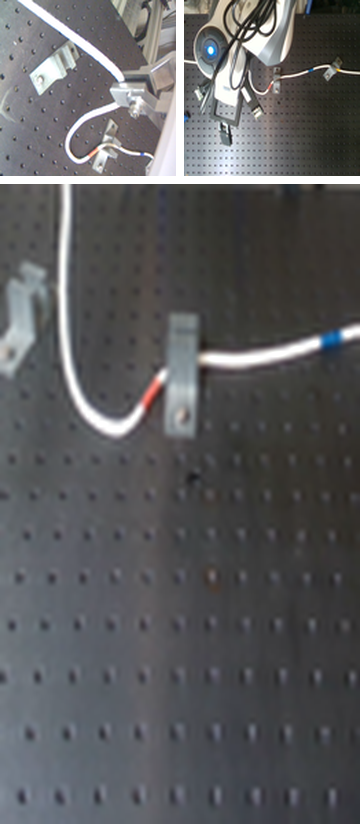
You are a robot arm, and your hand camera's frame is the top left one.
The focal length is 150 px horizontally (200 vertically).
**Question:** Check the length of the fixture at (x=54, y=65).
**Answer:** 8.6 centimetres

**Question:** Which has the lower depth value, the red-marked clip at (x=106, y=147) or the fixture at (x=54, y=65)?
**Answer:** the fixture

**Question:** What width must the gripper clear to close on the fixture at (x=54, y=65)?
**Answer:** 3.7 centimetres

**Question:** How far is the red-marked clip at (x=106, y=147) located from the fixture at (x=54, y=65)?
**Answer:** 17.2 centimetres

